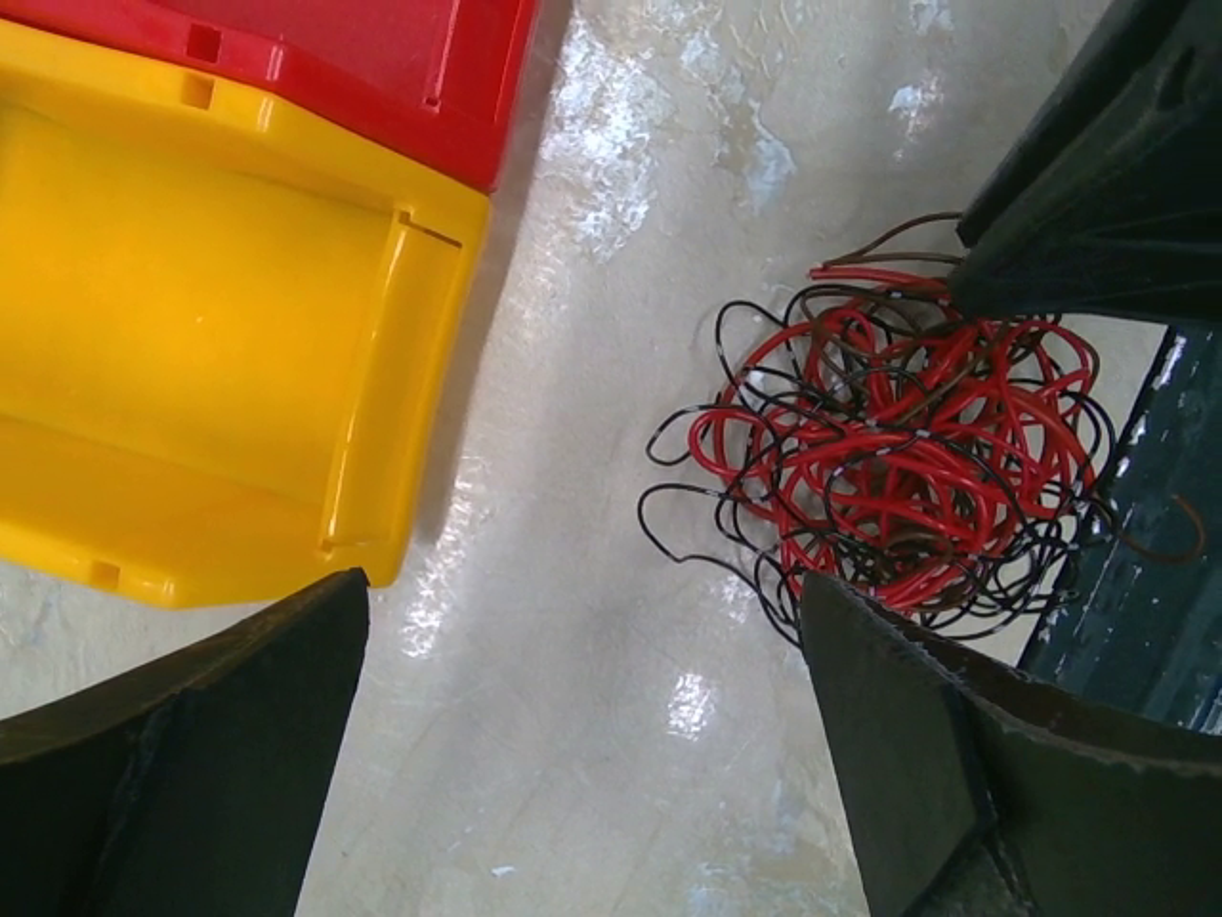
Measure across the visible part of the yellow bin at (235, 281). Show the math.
Actual span: about 11.9 cm
Edges: (125, 594), (251, 90)
Apparent span = sqrt((251 - 125)^2 + (594 - 90)^2) = 520 px
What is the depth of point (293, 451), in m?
0.247
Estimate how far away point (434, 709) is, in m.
0.260
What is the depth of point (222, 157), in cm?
20.8
